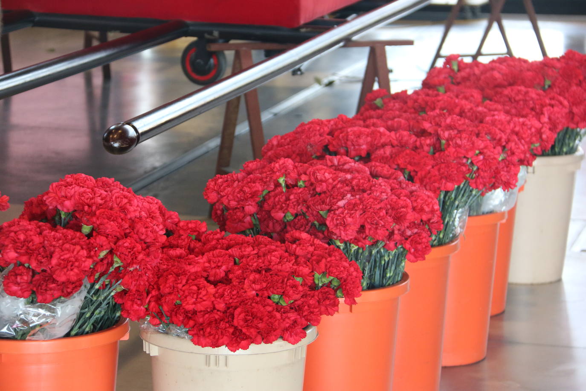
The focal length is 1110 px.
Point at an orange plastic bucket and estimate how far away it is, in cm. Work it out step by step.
Pixel: (471, 291)
Edges: (458, 364), (484, 215)
Apparent size = √((484 - 458)² + (364 - 215)²) = 151 px
Real size ≈ 34.3 cm
Depth = focal length × real size / apparent size = 1110 × 34.3 / 151 = 252.1 cm
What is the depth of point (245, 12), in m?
2.935
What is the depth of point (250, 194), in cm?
204.2
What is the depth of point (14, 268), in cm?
174.4
